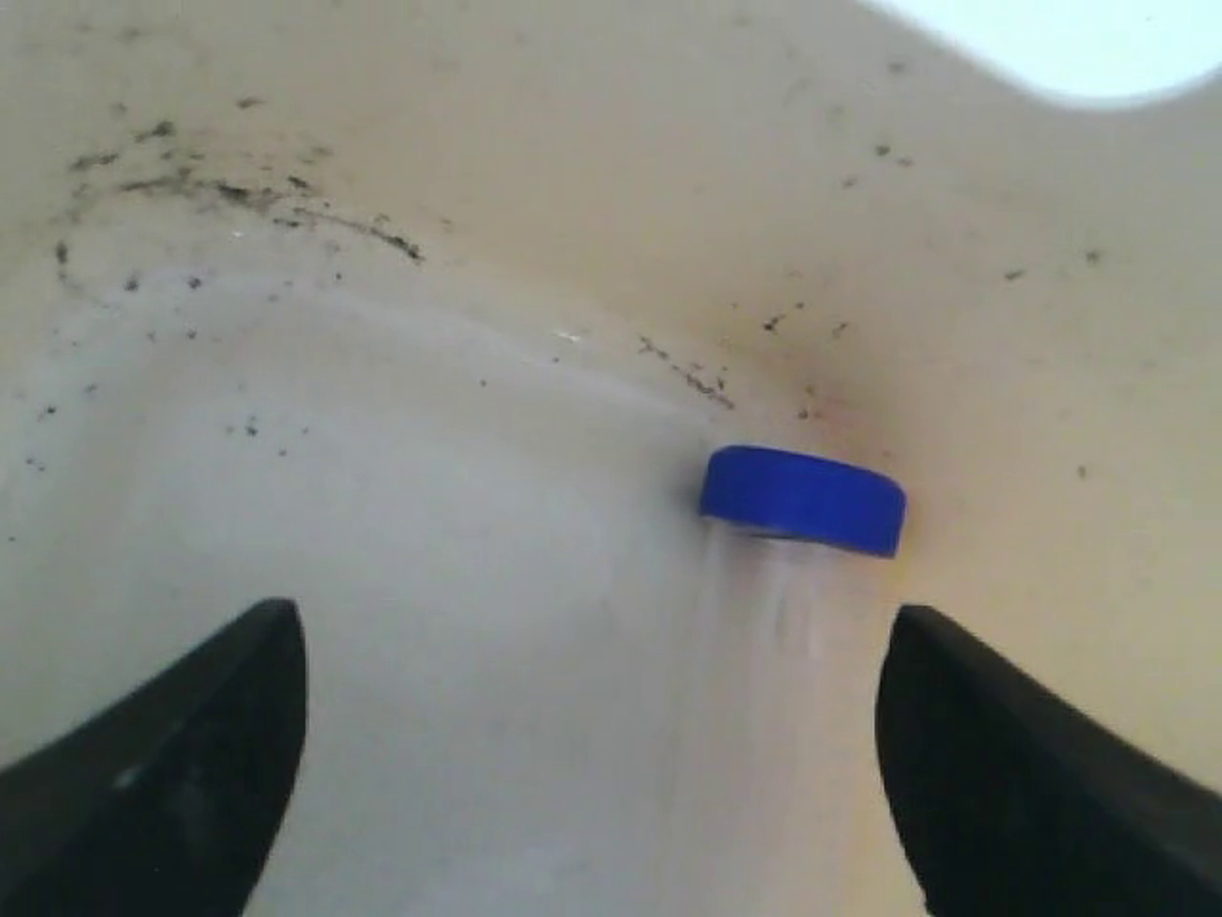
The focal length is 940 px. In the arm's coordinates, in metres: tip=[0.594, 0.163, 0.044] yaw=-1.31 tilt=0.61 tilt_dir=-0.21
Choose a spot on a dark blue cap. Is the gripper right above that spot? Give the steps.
Dark blue cap: at (802, 501)
Going straight down, the gripper lands at: (525, 648)
Offset right in the image ≈ 0.040 m
Offset up in the image ≈ 0.026 m
Image right, in the arm's axes = (cos(yaw), sin(yaw)) = (cos(-1.31), sin(-1.31)) = (0.258, -0.966)
Image up, in the arm's axes = (-sin(yaw), cos(yaw)) = (0.966, 0.258)
Move = offset right × image right + offset up × image up = 0.040 × (0.258, -0.966) + 0.026 × (0.966, 0.258) = (0.035, -0.032) m
Goal = tip + move = (0.594, 0.163) + (0.035, -0.032) = (0.629, 0.131) m
Length of the move = √(0.035² + (-0.032)²) = 0.047 m
Lined up (within 0.02 m)? 0.047 ≥ 0.02, so no
